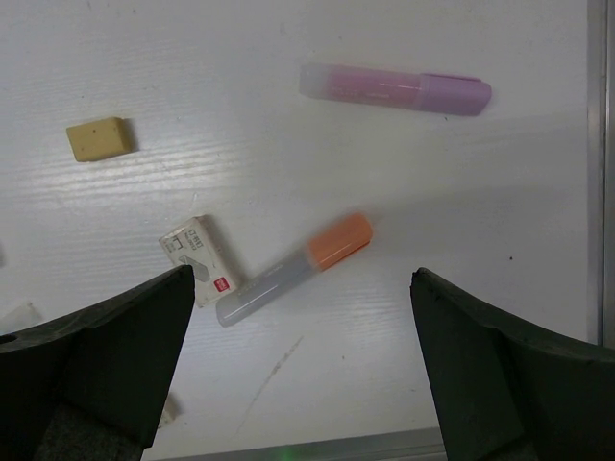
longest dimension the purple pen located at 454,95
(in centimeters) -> 11.9 cm
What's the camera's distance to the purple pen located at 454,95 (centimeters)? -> 23.4 cm
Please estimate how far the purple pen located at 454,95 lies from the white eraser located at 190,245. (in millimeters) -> 192 mm
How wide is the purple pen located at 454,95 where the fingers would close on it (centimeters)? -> 2.1 cm
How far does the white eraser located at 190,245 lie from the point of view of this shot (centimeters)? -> 24.4 cm
